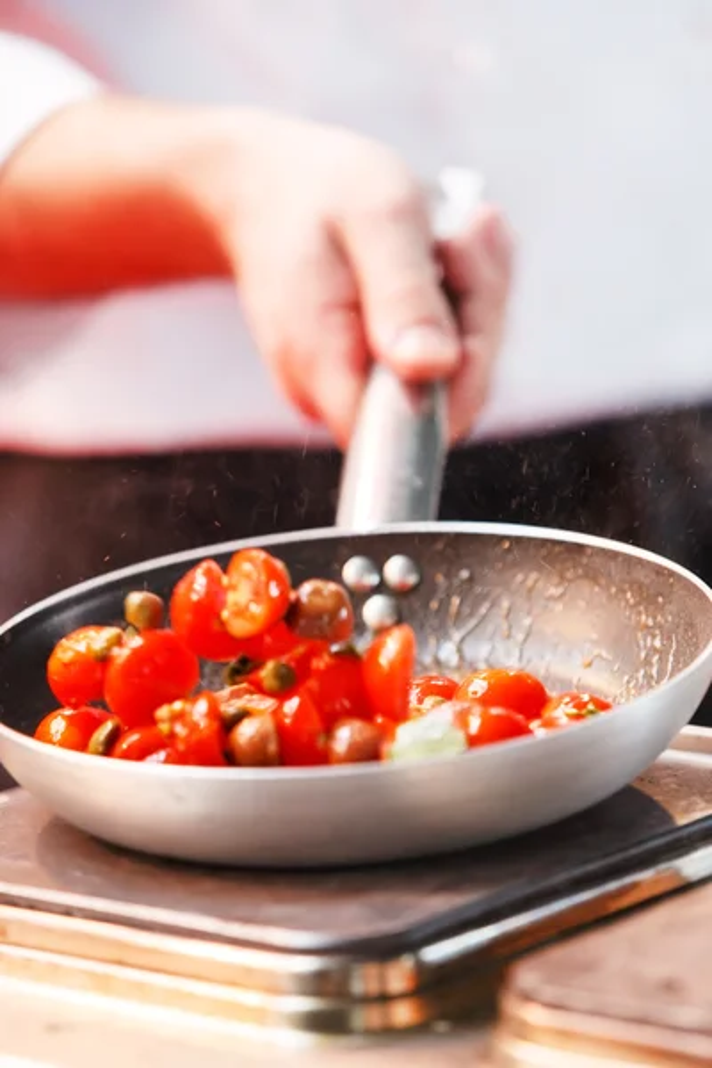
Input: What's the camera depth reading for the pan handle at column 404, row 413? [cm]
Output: 95.5cm.
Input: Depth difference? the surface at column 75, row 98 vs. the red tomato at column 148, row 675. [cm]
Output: 34.0cm.
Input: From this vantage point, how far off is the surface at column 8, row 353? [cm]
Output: 113.4cm.
